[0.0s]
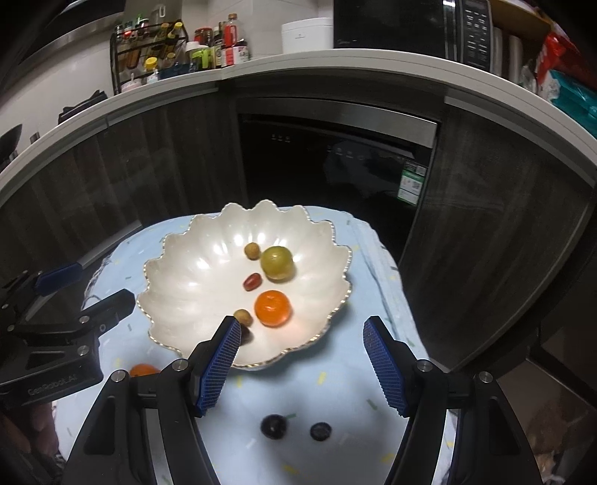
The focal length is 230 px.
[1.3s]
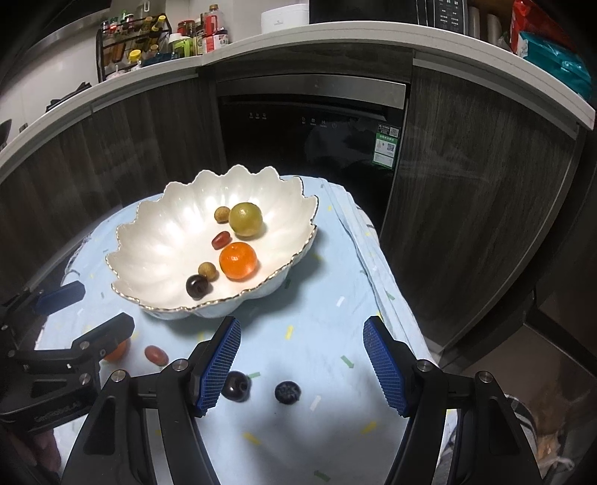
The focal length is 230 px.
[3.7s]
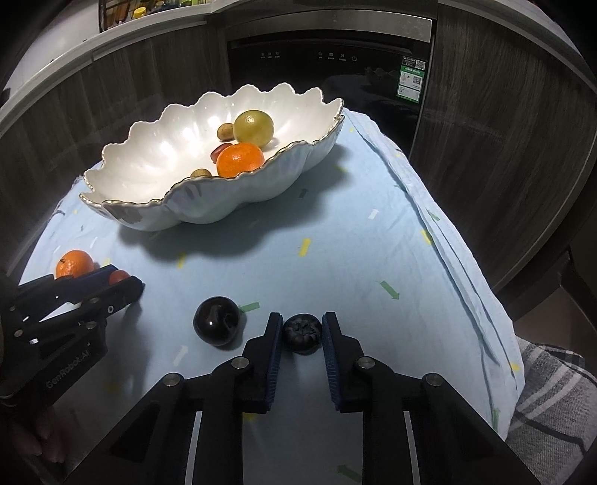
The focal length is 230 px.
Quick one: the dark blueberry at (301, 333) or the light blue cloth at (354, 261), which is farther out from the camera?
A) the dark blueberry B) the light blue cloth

B

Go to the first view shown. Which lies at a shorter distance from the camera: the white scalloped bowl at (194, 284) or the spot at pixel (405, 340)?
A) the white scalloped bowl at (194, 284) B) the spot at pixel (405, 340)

B

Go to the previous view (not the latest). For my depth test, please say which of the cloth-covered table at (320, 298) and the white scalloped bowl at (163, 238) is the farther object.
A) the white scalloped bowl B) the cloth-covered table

A

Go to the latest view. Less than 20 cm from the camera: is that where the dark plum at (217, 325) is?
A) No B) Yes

B

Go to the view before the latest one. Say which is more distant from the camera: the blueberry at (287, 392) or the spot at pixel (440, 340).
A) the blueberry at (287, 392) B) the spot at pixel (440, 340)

B

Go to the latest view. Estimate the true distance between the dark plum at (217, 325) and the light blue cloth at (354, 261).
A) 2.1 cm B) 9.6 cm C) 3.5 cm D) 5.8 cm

B

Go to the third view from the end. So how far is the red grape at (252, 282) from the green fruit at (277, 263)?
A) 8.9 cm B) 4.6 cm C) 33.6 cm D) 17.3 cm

B

